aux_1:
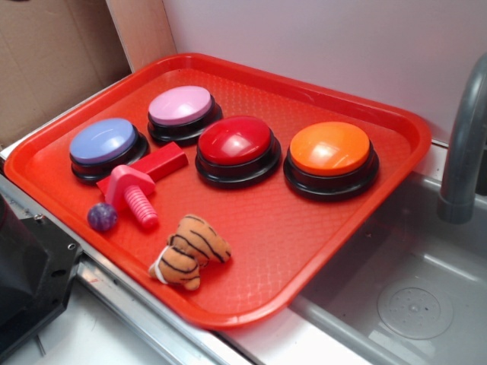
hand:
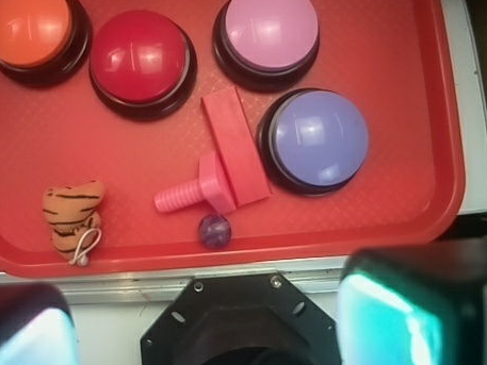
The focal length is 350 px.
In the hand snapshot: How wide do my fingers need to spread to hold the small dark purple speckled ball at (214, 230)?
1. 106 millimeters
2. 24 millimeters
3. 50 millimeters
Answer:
2
